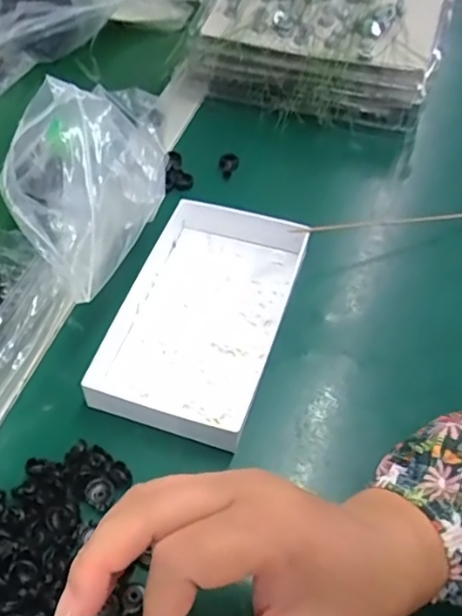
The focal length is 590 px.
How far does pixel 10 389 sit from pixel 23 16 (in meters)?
0.374

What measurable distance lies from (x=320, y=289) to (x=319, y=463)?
13.7 centimetres

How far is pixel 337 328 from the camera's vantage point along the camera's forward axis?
0.418m

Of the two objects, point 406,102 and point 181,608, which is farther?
point 406,102

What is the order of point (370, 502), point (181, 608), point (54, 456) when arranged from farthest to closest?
point (54, 456)
point (370, 502)
point (181, 608)

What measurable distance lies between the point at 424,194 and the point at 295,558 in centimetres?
41.8

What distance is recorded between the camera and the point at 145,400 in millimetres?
362

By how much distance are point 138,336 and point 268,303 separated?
0.094m

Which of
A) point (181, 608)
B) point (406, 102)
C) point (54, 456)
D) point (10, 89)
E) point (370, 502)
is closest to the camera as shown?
point (181, 608)

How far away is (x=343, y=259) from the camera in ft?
1.501

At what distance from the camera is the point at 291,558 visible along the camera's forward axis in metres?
0.191

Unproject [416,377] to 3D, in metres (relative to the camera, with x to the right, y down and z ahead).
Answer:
(0.118, 0.046, 0.393)

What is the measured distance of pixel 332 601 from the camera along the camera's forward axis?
0.656 ft

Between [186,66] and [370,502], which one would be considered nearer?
[370,502]

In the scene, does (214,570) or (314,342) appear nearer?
(214,570)

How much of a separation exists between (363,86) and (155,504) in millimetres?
442

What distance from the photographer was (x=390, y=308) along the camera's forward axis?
440 mm

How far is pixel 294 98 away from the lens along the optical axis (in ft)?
1.797

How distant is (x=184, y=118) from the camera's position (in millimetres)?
573

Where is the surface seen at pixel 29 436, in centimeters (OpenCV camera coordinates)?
(-12.5, 7.9, 34.9)

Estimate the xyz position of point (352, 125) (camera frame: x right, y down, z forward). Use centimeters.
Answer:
(10.4, -15.7, 55.2)

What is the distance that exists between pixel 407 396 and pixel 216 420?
0.401 feet

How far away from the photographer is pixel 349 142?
1.794ft
